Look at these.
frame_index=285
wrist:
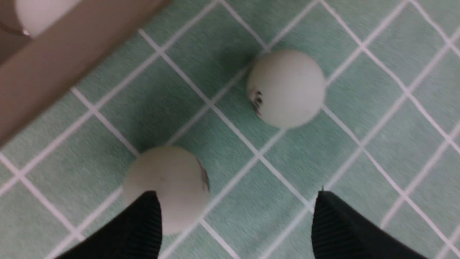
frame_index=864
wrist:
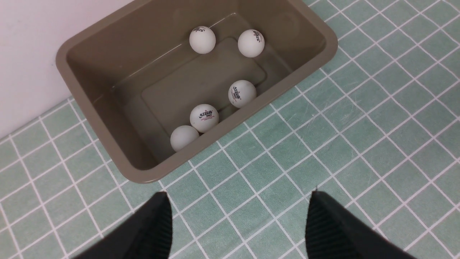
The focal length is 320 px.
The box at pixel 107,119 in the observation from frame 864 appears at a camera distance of thirty-nine centimetres.
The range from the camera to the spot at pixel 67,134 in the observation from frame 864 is forty-seven centimetres.
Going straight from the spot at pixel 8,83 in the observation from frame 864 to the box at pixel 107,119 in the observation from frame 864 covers fourteen centimetres.
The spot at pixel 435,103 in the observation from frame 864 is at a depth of forty-six centimetres.
